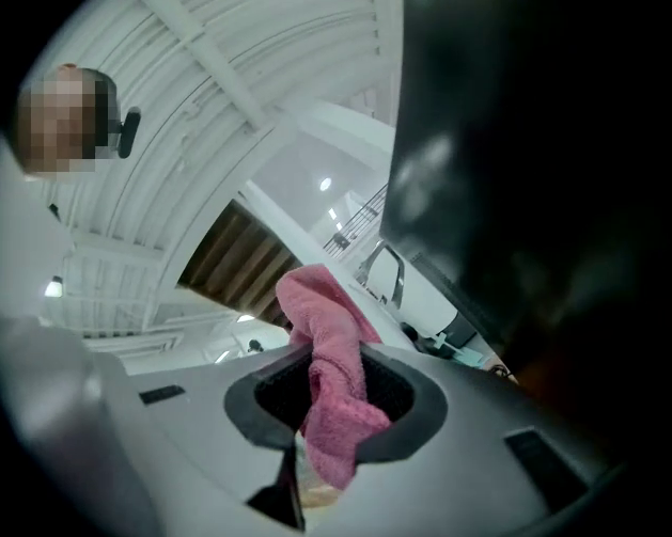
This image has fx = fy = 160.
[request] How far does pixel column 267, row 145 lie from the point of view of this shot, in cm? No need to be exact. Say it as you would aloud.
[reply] one hundred twenty-three centimetres
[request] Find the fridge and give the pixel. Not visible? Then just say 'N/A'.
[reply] N/A
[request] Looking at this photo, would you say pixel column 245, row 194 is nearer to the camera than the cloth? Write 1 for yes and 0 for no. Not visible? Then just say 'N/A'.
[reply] 0
